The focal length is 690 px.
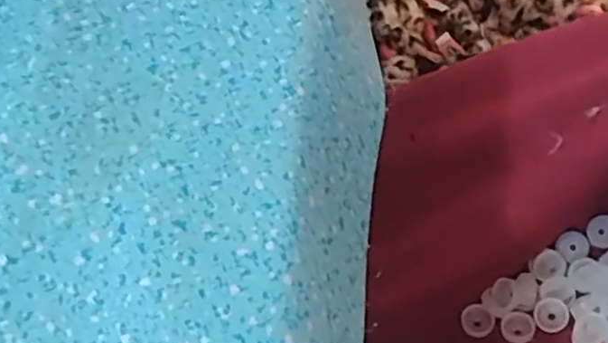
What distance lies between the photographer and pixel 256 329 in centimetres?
15.9

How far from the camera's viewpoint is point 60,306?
0.17 metres

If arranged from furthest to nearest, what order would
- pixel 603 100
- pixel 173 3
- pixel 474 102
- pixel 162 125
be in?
1. pixel 474 102
2. pixel 603 100
3. pixel 173 3
4. pixel 162 125

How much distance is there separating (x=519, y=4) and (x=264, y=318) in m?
0.83

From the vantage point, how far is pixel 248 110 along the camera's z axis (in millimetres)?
187

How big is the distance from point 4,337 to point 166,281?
0.124 feet

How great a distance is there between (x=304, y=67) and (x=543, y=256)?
20.0cm

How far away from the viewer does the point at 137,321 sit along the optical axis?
16.2 cm

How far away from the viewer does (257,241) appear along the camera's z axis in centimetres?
16.9

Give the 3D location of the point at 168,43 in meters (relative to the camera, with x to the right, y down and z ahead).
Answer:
(-0.037, -0.035, 0.198)

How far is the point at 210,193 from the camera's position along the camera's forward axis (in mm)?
176

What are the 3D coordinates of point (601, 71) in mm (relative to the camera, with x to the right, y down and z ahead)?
(146, -49, 327)

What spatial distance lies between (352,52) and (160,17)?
0.182 feet

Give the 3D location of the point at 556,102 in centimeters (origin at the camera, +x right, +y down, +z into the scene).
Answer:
(12.3, -3.4, 32.6)

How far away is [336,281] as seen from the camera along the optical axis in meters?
0.18

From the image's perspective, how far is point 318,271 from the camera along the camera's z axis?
0.17m

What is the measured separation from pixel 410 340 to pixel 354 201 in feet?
0.53

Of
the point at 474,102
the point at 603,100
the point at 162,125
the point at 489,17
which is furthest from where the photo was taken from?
the point at 489,17

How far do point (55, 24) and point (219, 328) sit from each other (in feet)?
0.32

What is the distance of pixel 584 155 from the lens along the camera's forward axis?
302mm

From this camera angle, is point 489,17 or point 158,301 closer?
point 158,301

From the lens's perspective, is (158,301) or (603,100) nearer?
(158,301)
